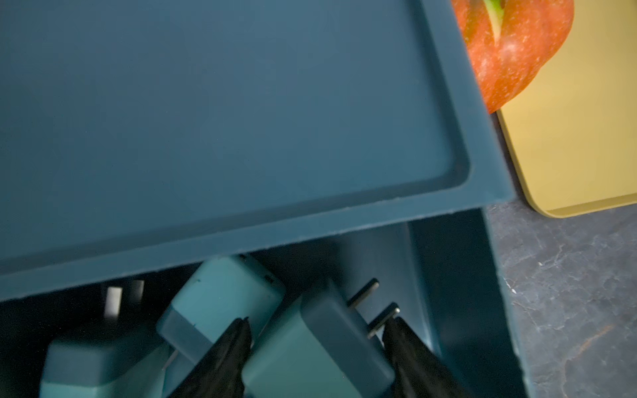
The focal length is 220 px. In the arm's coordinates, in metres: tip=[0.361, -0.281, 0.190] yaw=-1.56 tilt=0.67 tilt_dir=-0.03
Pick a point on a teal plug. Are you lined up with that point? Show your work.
Teal plug: at (310, 359)
Going straight down, the gripper lands at: (316, 327)
Error right in the image ~ -0.003 m
Error up in the image ~ -0.001 m
Image right, in the arm's axes = (cos(yaw), sin(yaw)) = (cos(-1.56), sin(-1.56)) = (0.011, -1.000)
Image up, in the arm's axes = (-sin(yaw), cos(yaw)) = (1.000, 0.011)
Move = error right * image right + error up * image up = -0.003 * (0.011, -1.000) + (-0.001) * (1.000, 0.011) = (-0.001, 0.003) m
Goal = tip + move = (0.361, -0.281) + (-0.001, 0.003) = (0.360, -0.278) m
Length of the move = sqrt((-0.001)**2 + 0.003**2) = 0.003 m
Lined up (within 0.02 m)? 0.003 < 0.02, so yes
